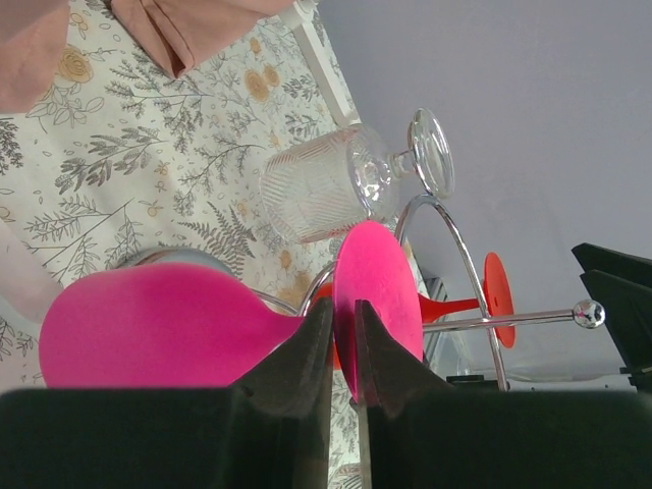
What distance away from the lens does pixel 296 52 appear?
619mm

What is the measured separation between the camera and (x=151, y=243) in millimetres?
369

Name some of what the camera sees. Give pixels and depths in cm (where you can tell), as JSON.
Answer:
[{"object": "pink bowl", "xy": [152, 326], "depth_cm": 19.5}, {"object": "pink foot disc", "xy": [381, 280], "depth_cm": 16.9}, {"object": "ring wire", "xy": [468, 267]}]

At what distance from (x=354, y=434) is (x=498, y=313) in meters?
0.32

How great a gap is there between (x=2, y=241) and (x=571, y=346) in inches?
37.51

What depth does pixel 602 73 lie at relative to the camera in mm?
637

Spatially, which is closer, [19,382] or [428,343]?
[19,382]

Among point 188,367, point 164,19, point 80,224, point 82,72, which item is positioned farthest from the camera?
point 164,19

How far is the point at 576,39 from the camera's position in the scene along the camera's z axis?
63.2 cm

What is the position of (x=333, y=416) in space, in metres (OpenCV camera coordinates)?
(0.010, 0.207, 0.526)

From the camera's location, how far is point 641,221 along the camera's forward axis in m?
0.71

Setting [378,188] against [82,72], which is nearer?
[378,188]

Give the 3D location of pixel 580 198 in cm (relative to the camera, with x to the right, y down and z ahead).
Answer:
(44.2, -8.1, 73.3)

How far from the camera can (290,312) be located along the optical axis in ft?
1.65

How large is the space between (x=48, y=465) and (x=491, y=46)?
2.584 feet

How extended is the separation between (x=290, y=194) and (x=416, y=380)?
227 mm

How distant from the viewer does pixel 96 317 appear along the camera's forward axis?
21.4 cm

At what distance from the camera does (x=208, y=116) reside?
17.78 inches
